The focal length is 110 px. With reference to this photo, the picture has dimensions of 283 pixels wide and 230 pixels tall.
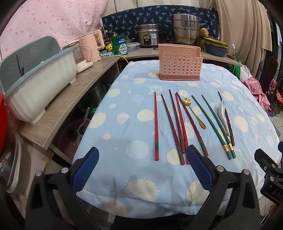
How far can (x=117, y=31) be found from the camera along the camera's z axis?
1063 mm

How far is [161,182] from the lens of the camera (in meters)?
0.171

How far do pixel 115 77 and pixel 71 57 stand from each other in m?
0.499

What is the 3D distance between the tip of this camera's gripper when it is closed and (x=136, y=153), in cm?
10.4

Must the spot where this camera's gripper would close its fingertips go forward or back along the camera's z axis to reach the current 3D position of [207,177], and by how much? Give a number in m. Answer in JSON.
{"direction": "back", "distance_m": 0.068}

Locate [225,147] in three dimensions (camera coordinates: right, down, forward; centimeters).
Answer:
(19.5, 7.6, 19.1)

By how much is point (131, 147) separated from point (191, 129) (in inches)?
5.90

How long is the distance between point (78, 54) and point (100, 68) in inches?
10.57

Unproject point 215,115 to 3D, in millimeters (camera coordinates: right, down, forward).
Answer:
(214, 2, 263)

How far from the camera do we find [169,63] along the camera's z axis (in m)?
0.381

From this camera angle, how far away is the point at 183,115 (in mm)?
285

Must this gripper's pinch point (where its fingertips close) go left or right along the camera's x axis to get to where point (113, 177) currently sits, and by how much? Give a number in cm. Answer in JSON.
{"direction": "left", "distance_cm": 5.5}

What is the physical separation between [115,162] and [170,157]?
0.376 ft

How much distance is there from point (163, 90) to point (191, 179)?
29.9cm

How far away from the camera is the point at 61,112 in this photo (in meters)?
0.282

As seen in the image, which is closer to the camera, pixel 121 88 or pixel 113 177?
pixel 113 177

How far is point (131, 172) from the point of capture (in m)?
0.192

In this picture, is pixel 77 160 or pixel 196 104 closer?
pixel 77 160

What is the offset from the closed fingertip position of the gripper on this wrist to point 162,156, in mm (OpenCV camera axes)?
(43, 51, 80)

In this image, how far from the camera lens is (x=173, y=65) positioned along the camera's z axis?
384 millimetres

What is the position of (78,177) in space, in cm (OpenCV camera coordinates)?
(-5.0, 5.0, 6.5)

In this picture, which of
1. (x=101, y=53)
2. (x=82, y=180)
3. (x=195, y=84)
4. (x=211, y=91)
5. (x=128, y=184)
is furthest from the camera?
(x=101, y=53)

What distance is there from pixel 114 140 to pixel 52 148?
24.3cm

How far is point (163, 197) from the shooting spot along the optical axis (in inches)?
5.94

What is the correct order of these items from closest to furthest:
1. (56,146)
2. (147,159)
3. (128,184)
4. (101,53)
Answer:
(128,184) → (147,159) → (56,146) → (101,53)

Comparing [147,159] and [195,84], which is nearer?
[147,159]

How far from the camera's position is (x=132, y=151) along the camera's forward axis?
0.227 meters
